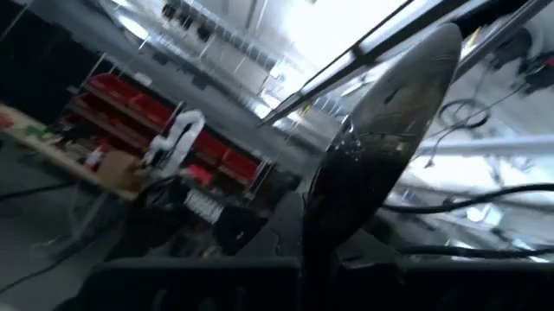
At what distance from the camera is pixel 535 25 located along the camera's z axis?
178.7 centimetres

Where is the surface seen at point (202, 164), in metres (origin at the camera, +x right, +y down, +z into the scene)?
(-1.197, 0.100, 4.376)

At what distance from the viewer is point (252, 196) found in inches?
185.51

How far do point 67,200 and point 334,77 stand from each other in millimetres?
3474

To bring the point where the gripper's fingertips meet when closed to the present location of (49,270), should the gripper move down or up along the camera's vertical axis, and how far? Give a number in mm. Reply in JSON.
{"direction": "down", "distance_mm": 861}

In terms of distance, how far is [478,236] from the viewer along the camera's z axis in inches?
159.03

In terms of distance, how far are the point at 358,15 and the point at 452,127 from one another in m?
1.570

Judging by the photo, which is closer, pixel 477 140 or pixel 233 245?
pixel 233 245

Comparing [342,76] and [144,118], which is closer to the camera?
[342,76]

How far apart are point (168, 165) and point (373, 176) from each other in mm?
2566

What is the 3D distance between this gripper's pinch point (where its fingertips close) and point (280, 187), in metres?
4.923

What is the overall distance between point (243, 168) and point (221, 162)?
39.0 cm

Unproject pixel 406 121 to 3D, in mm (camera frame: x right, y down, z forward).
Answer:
(33, -10, 73)

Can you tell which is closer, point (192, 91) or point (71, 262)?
point (71, 262)

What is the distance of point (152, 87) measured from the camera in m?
4.405

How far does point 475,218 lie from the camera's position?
4.024m

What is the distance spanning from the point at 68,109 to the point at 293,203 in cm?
476.4

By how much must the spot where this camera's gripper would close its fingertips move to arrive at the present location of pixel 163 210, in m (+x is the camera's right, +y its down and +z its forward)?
(-0.191, 0.063, 0.327)

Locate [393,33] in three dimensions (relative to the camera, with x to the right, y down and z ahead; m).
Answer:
(0.585, -0.639, 1.421)

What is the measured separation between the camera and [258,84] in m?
4.673

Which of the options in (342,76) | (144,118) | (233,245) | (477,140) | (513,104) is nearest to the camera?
(233,245)

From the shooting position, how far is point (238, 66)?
460.9 centimetres

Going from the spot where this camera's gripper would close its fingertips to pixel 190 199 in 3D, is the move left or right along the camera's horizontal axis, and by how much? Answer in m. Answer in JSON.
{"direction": "left", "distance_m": 0.138}

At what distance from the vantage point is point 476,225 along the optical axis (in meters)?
4.037

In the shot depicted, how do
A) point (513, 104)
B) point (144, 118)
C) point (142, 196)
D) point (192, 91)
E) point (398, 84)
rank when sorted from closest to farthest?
point (398, 84) → point (142, 196) → point (513, 104) → point (144, 118) → point (192, 91)

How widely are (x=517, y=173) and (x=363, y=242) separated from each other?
3.758m

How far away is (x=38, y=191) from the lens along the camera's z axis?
320.3cm
